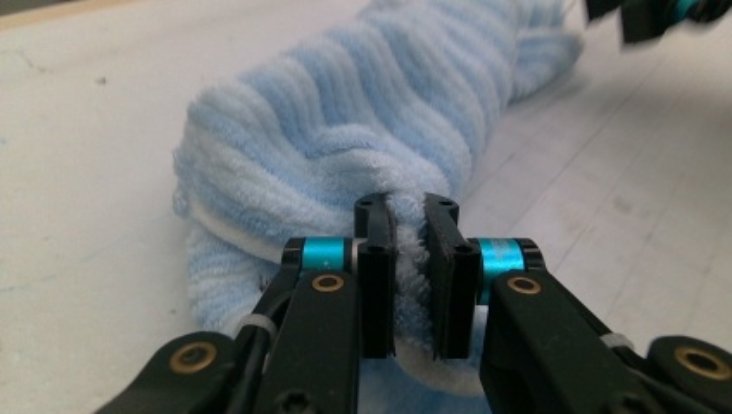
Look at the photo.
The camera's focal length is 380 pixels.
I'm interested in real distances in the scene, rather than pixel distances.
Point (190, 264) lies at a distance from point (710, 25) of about 0.246m.
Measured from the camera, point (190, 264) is 0.118m away.
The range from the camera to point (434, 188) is 0.137m.
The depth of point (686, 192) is 0.191m.
